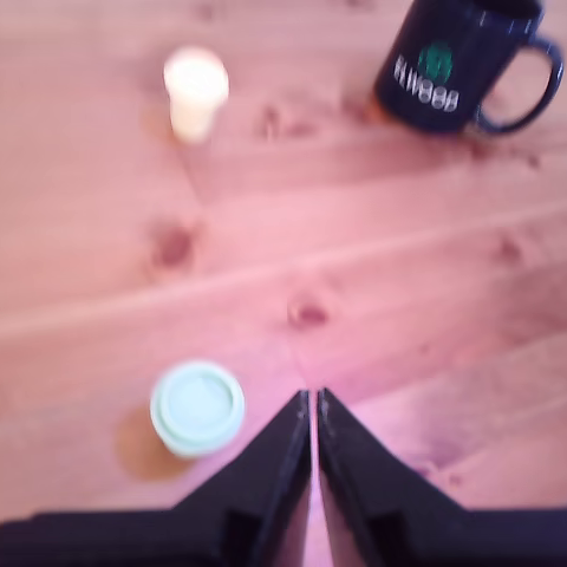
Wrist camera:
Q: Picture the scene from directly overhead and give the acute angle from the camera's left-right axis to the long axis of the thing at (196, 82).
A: About 81 degrees
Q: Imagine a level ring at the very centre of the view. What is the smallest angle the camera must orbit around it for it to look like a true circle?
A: About 34 degrees
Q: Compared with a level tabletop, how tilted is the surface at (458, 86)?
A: About 89 degrees
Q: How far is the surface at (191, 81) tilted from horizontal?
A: About 6 degrees
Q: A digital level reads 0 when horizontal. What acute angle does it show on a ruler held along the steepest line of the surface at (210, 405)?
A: About 1 degree
